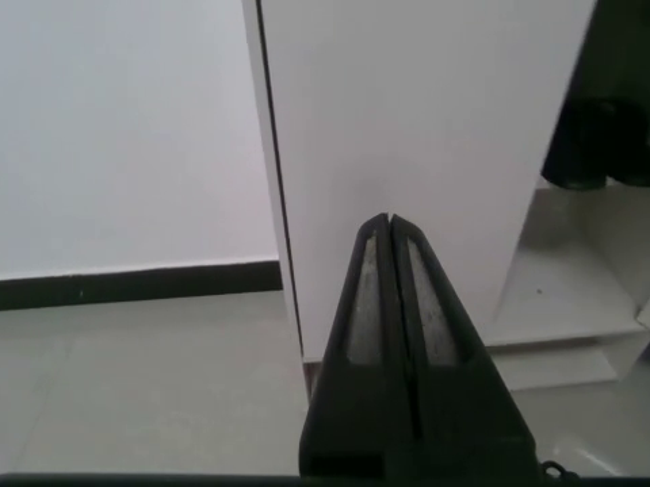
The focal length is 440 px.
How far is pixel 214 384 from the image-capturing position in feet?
1.998

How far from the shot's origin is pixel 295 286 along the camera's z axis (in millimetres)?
392

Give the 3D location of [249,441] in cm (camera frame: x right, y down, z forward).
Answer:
(-9.2, 24.4, 54.9)

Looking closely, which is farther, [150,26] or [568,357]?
[568,357]

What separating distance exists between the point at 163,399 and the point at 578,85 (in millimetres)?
670

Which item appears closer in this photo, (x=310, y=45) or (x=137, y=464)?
(x=310, y=45)

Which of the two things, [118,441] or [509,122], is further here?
[118,441]

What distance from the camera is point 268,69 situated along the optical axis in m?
0.270

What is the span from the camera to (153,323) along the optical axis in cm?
68.7

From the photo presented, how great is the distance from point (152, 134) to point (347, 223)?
0.322 metres

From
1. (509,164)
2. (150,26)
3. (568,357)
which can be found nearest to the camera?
(509,164)

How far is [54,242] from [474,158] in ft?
1.932

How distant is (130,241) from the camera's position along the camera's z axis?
2.144 ft

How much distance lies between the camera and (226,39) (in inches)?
19.13

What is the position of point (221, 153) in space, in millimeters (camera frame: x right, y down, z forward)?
(-130, -114, 573)

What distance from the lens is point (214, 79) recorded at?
51.2cm

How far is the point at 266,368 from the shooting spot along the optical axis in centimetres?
62.2

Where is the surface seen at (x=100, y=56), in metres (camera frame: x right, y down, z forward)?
(-0.239, -0.201, 0.493)

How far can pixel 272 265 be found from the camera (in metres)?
0.690

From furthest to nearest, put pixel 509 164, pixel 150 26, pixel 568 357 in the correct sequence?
1. pixel 568 357
2. pixel 150 26
3. pixel 509 164

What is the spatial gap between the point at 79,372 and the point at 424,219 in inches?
21.29

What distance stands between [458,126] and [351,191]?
89 mm

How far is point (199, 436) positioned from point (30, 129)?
1.375 ft
